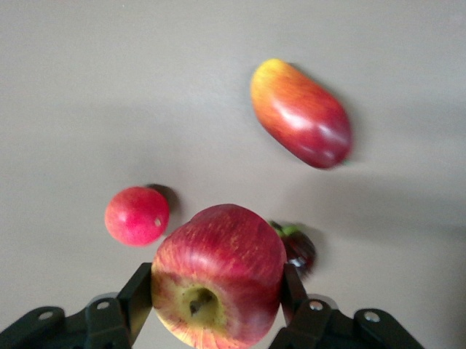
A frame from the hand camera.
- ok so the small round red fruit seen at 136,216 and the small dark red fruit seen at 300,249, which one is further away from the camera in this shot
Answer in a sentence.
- Depth comparison of the small round red fruit seen at 136,216 and the small dark red fruit seen at 300,249: the farther is the small round red fruit.
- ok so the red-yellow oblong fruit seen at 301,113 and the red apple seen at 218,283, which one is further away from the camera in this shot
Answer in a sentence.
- Depth comparison of the red-yellow oblong fruit seen at 301,113 and the red apple seen at 218,283: the farther is the red-yellow oblong fruit.
